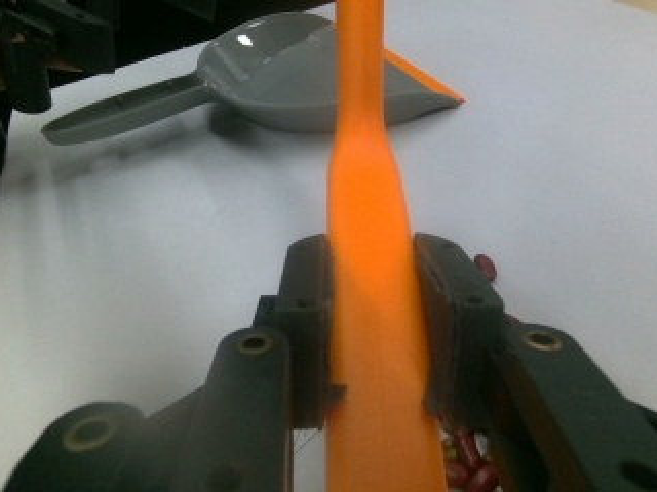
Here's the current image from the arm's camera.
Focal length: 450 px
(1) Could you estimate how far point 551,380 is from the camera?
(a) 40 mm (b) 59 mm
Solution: b
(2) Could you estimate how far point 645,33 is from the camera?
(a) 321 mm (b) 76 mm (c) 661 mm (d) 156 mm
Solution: a
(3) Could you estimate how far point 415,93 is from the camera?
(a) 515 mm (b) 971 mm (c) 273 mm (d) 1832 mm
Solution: c
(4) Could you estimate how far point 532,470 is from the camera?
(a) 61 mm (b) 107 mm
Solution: a
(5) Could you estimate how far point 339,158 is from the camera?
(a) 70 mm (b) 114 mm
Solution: b
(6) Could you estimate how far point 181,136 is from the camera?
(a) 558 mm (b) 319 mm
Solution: b
